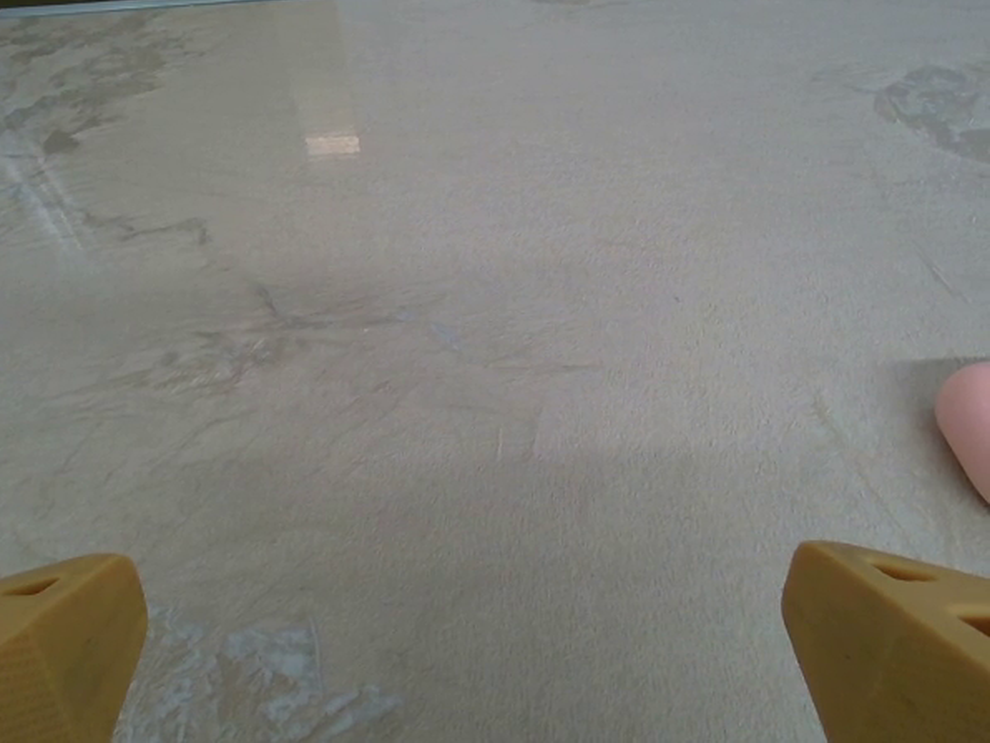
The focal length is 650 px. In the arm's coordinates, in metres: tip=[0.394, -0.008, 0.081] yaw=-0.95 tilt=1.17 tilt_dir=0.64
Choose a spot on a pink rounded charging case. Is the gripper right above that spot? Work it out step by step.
Pink rounded charging case: pixel (962, 409)
Where the gripper would land: (468, 687)
Gap right in the picture ≈ 0.128 m
Gap up in the picture ≈ 0.060 m
Picture right, in the arm's axes = (cos(yaw), sin(yaw)) = (cos(-0.95), sin(-0.95)) = (0.582, -0.813)
Picture up, in the arm's axes = (-sin(yaw), cos(yaw)) = (0.813, 0.582)
Move = gap right · picture right + gap up · picture up = 0.128 · (0.582, -0.813) + 0.060 · (0.813, 0.582) = (0.123, -0.069) m
Goal = tip + move = (0.394, -0.008) + (0.123, -0.069) = (0.517, -0.077) m
Length of the move = √(0.123² + (-0.069)²) = 0.141 m
Lined up (within 0.02 m)? 0.141 ≥ 0.02, so no
